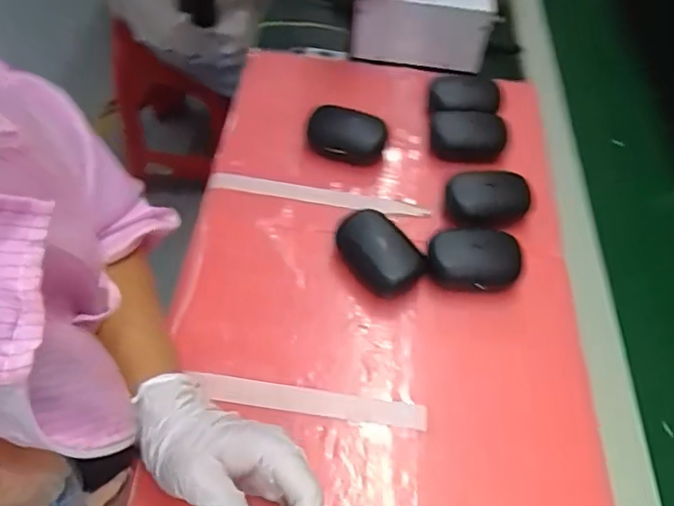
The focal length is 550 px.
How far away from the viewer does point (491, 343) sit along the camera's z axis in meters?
0.460

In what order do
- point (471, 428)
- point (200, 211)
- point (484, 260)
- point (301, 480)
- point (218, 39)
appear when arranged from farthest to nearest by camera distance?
point (218, 39)
point (200, 211)
point (484, 260)
point (471, 428)
point (301, 480)

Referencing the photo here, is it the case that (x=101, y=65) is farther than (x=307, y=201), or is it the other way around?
(x=101, y=65)

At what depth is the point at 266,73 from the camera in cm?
67.0

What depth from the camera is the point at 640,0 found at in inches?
35.96

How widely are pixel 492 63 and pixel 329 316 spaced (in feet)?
1.532

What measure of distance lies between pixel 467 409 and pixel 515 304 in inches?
4.40

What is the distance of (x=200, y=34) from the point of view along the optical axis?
40.31 inches

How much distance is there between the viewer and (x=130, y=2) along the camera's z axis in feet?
3.438

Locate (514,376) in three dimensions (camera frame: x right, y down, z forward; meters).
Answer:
(0.149, 0.104, 0.451)

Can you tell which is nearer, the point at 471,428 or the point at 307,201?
the point at 471,428

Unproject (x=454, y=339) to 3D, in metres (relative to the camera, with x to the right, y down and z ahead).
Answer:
(0.100, 0.073, 0.458)

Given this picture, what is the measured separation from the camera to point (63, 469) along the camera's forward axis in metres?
0.246

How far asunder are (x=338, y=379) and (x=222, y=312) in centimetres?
11.4

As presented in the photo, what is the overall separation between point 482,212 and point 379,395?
20.8 cm

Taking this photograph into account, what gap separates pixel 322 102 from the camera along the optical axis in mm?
596

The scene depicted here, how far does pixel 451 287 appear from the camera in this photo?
47.6cm

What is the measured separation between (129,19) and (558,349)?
100.8 cm

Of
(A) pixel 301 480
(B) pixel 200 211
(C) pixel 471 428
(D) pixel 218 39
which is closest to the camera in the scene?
(A) pixel 301 480

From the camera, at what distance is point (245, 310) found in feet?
1.539

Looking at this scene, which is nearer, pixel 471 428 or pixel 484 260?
pixel 471 428

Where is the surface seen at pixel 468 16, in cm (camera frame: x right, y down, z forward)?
(15.0, -26.9, 61.5)

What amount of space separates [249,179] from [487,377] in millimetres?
296
